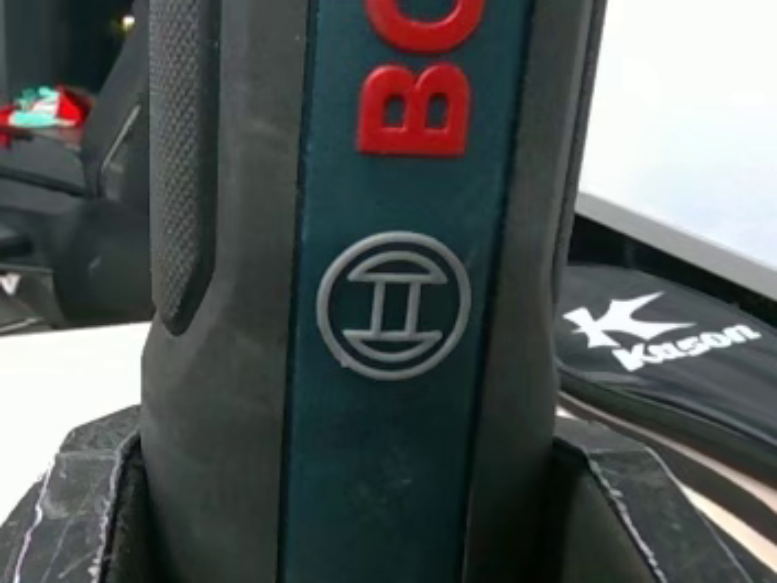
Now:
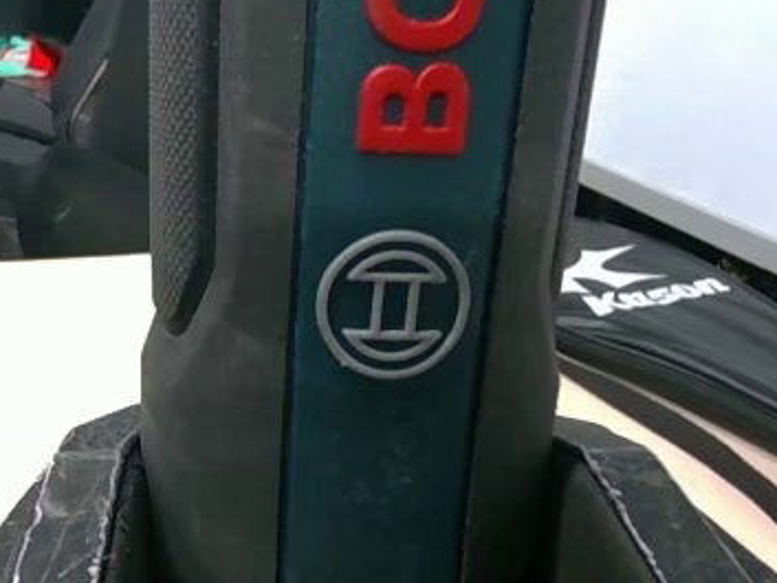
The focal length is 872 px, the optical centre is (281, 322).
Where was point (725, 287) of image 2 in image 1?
[755, 333]
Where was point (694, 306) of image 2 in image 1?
[725, 356]
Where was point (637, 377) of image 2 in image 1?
[669, 431]
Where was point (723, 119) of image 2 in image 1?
[746, 162]
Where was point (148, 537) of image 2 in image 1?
on the gripper
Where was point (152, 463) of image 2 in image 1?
on the gripper
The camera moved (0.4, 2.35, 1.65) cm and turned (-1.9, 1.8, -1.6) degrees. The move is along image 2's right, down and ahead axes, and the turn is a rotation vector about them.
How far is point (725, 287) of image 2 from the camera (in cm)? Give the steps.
In image 1: (755, 333)
Lens distortion: small
Without the rotation = (755, 333) rotated by (1.9, -1.8, 1.6) degrees = (720, 317)
Parallax in y = 317 − 287 = 30 px
Pixels from centre = 317 − 322 = -5 px
Depth = (focal length × move down − pixels from centre × move ahead) / parallax = (872 × 2.35 − (-5) × 1.65) / 30 = (2049.2 − (-8.25)) / 30 = 2057.45 / 30 = 68.6 cm
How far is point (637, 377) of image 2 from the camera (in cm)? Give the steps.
In image 1: (669, 431)
Lens distortion: small
Without the rotation = (669, 431) rotated by (1.9, -1.8, 1.6) degrees = (633, 411)
Parallax in y = 411 − 377 = 34 px
Pixels from centre = 411 − 322 = 89 px
Depth = (focal length × move down − pixels from centre × move ahead) / parallax = (872 × 2.35 − 89 × 1.65) / 34 = (2049.2 − 146.85) / 34 = 1902.35 / 34 = 56.0 cm
